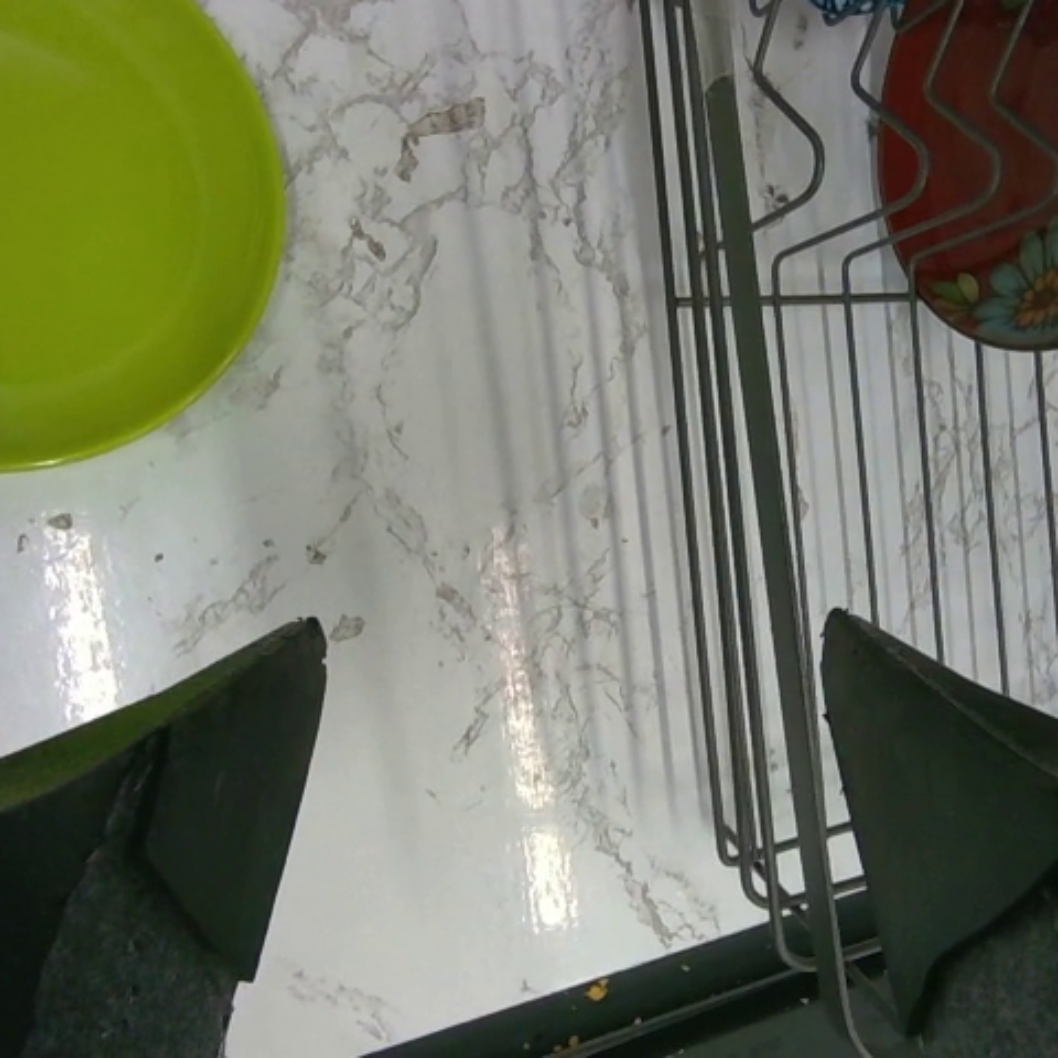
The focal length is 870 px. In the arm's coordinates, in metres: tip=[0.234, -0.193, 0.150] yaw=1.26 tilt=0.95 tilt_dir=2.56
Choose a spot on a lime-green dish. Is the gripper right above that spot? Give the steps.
Lime-green dish: at (76, 181)
Spot straight below the gripper: (424, 599)
Error right in the picture: about -0.099 m
Error up in the picture: about 0.119 m
Picture right, in the arm's axes = (cos(yaw), sin(yaw)) = (cos(1.26), sin(1.26)) = (0.306, 0.952)
Picture up, in the arm's axes = (-sin(yaw), cos(yaw)) = (-0.952, 0.306)
Move = error right * picture right + error up * picture up = -0.099 * (0.306, 0.952) + 0.119 * (-0.952, 0.306) = (-0.144, -0.058) m
Target = tip + move = (0.234, -0.193) + (-0.144, -0.058) = (0.090, -0.251) m
Distance to move = sqrt((-0.144)^2 + (-0.058)^2) = 0.155 m
Lined up (within 0.02 m)? 0.155 >= 0.02, so no
